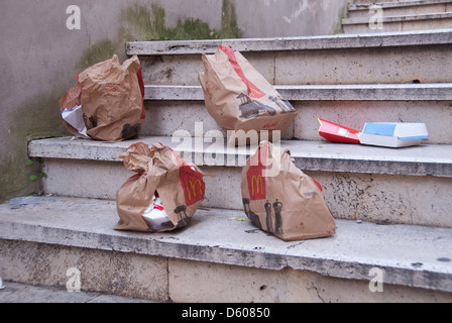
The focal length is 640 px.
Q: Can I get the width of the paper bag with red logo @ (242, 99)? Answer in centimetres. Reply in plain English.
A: In reality, the paper bag with red logo @ (242, 99) is 16.9 cm wide.
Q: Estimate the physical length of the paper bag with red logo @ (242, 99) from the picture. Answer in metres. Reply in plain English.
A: In the real world, the longest dimension of the paper bag with red logo @ (242, 99) is about 0.298 m.
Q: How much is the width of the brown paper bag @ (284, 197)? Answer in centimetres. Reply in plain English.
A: The brown paper bag @ (284, 197) is roughly 16.3 cm across.
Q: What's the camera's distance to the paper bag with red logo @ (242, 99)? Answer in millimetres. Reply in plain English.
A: The camera is separated from the paper bag with red logo @ (242, 99) by 1664 mm.
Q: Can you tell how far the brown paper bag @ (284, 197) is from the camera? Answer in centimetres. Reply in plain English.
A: From where the picture was taken, the brown paper bag @ (284, 197) is about 142.1 cm away.
